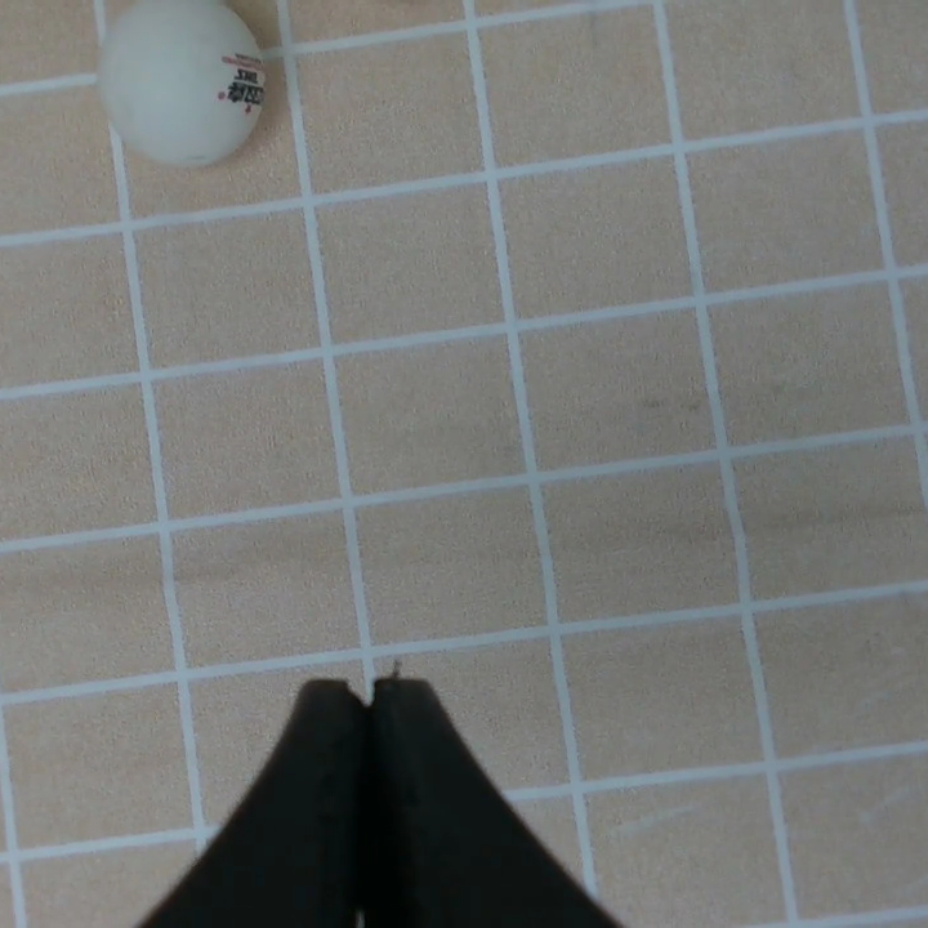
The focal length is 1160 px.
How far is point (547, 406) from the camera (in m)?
0.297
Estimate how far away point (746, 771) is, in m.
0.290
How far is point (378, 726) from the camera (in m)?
0.103
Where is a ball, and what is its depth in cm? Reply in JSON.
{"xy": [178, 75], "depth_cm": 26.9}
